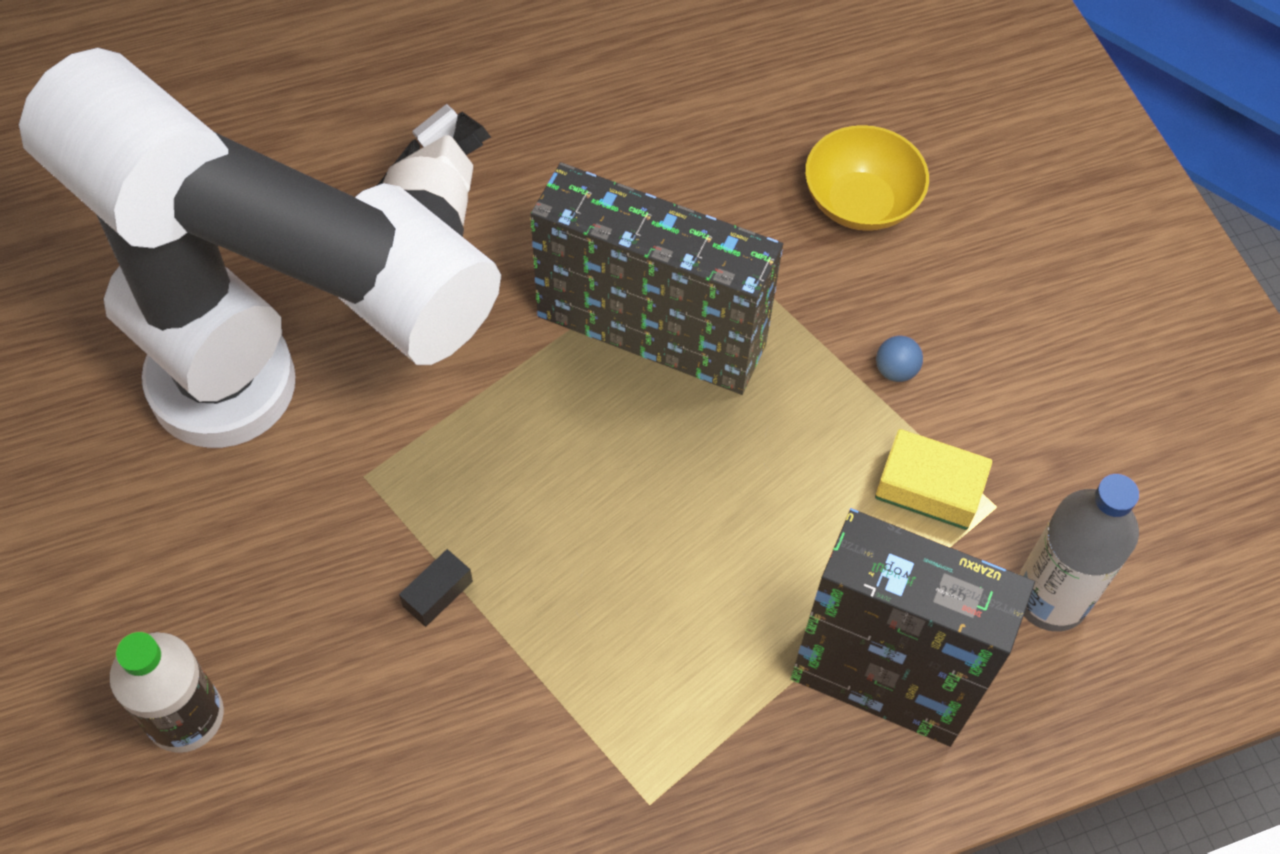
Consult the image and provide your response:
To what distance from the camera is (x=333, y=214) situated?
1.184m

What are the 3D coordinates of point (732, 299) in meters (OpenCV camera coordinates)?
(0.078, -0.107, 1.320)

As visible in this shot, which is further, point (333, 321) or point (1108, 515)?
point (333, 321)

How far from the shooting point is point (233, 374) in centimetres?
133.9

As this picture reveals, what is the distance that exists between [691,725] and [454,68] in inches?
29.18

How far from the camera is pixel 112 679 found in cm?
119.4

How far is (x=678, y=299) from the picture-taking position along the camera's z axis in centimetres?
135.5

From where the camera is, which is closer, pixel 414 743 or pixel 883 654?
pixel 883 654

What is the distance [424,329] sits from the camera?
3.977 ft

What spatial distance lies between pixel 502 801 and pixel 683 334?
434 mm

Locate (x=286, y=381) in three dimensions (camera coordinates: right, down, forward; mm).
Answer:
(-318, -41, 1410)

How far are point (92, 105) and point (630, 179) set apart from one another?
59.7 cm

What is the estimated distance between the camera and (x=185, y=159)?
3.659 feet

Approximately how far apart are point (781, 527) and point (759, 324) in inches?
7.08

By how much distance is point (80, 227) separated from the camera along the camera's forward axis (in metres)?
1.525

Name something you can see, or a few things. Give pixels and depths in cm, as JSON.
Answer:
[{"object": "bottle", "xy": [1081, 553], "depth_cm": 121.6}, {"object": "block", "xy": [436, 126], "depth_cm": 143.4}]

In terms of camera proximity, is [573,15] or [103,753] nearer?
[103,753]

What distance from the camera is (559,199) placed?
1.346 metres
